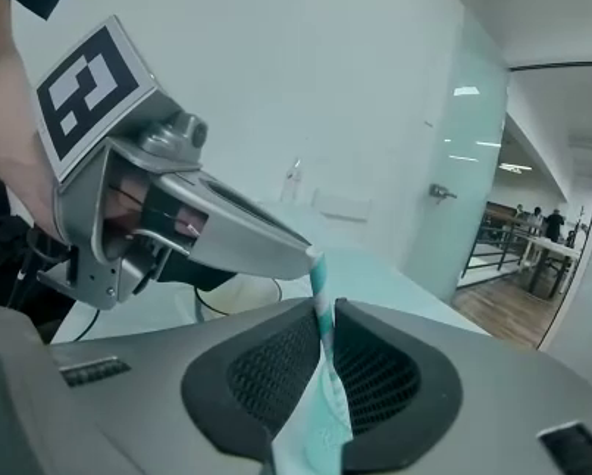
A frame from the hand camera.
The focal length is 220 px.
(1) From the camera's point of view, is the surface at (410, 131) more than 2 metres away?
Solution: no
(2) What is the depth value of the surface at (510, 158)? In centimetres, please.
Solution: 234.6 centimetres
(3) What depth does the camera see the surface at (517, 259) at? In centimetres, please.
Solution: 309.8 centimetres
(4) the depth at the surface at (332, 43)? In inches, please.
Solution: 30.2 inches
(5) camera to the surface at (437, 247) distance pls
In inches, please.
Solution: 57.8 inches
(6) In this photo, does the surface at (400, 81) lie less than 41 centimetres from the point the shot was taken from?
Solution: no
